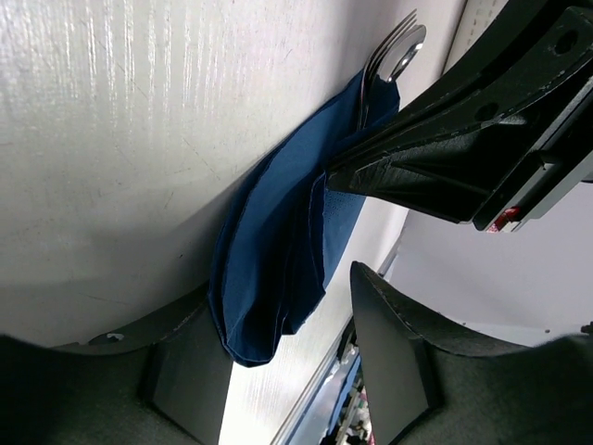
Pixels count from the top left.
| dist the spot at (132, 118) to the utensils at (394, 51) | 0.17 meters |
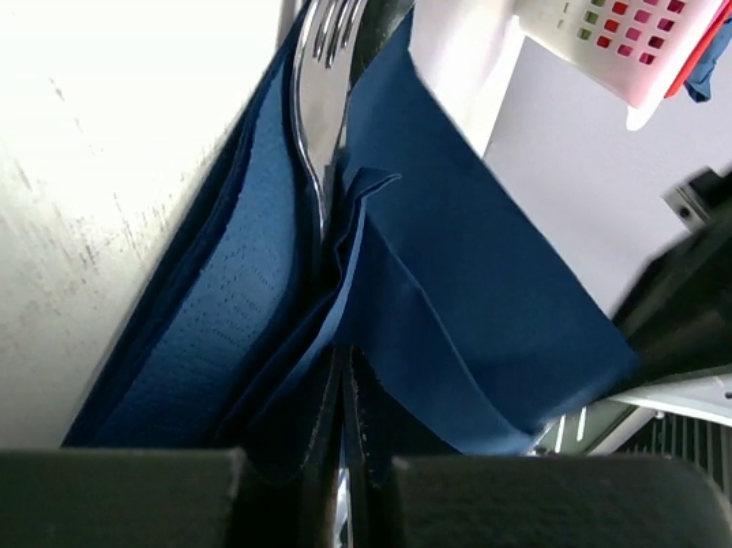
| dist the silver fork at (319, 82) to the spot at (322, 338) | 0.06 meters |
